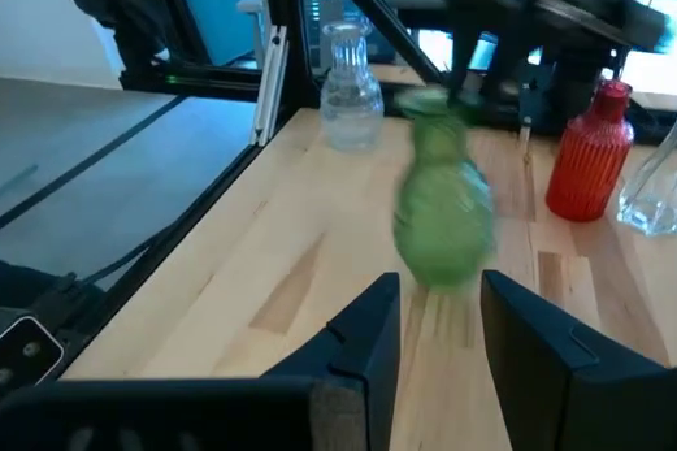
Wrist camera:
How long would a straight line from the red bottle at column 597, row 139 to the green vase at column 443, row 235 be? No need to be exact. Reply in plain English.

roughly 20 centimetres

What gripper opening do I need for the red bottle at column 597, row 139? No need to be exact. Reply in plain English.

It's about 6 centimetres across.

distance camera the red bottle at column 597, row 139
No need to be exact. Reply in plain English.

Its depth is about 37 centimetres.

